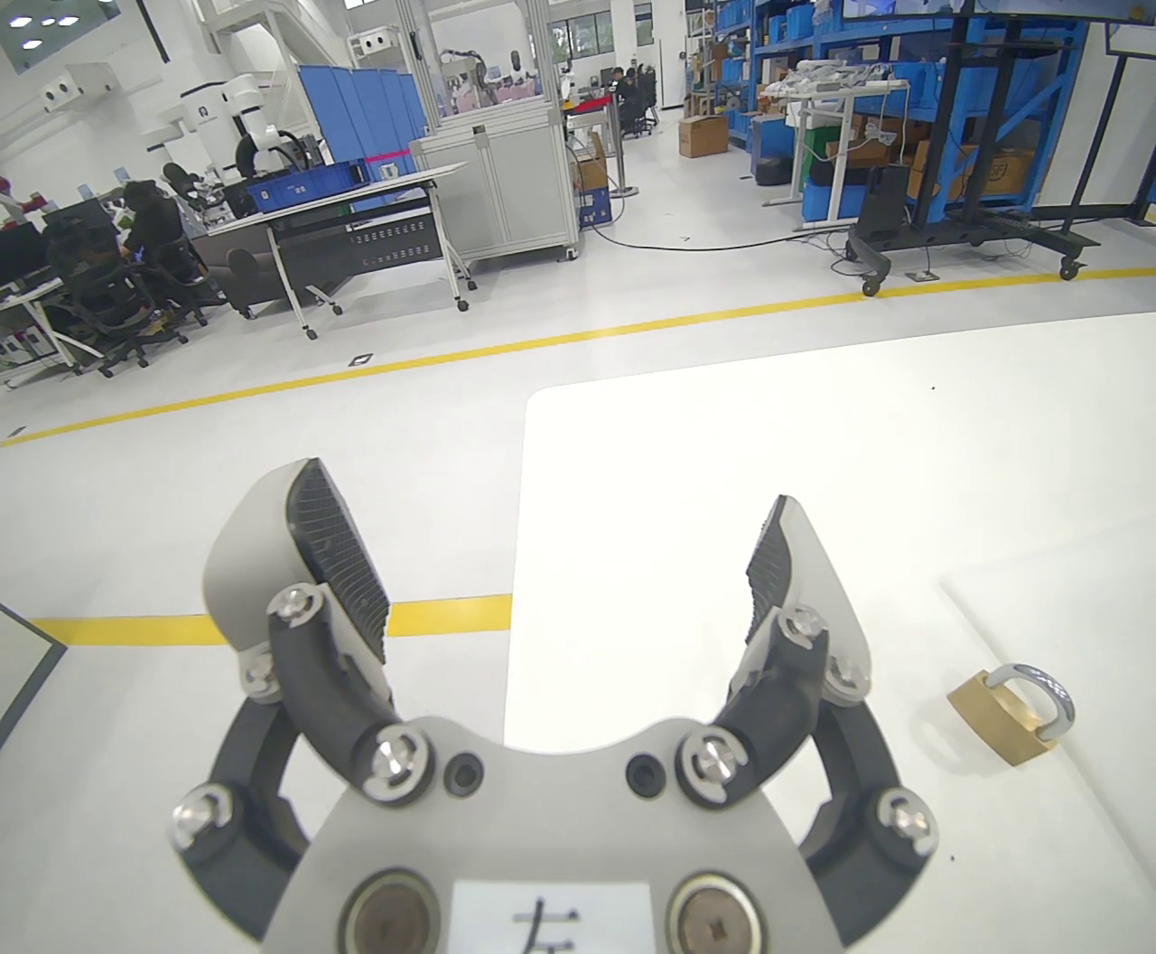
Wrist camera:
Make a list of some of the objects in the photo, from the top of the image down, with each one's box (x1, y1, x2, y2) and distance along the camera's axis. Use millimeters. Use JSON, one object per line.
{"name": "black rolling stand", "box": [846, 3, 1099, 296], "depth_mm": 2095}
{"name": "blue plastic bin", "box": [786, 3, 814, 41], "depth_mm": 3236}
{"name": "blue plastic bin", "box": [768, 15, 787, 43], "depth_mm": 3764}
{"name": "white folding table", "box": [763, 80, 909, 231], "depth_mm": 2575}
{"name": "cardboard box", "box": [679, 116, 729, 158], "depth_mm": 4953}
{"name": "cardboard box", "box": [570, 131, 609, 192], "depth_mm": 3332}
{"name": "cardboard box", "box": [825, 139, 890, 168], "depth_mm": 2593}
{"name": "blue plastic bin", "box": [247, 160, 370, 212], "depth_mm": 2372}
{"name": "blue plastic bin", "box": [802, 178, 867, 222], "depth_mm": 2844}
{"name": "blue plastic bin", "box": [579, 187, 611, 229], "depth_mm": 3479}
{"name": "white folding table", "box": [505, 314, 1156, 954], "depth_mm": 375}
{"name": "brass padlock", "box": [947, 664, 1076, 765], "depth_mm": 201}

